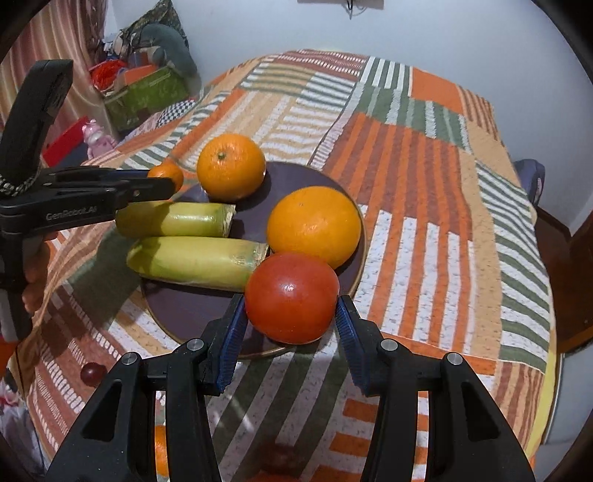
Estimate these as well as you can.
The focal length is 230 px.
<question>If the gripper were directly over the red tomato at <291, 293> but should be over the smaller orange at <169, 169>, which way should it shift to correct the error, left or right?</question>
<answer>Left</answer>
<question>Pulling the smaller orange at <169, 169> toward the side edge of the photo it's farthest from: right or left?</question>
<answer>Right</answer>
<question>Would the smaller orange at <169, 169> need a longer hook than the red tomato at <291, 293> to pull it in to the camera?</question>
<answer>Yes</answer>
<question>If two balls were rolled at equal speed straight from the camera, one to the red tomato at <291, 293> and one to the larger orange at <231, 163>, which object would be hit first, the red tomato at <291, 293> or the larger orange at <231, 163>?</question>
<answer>The red tomato</answer>
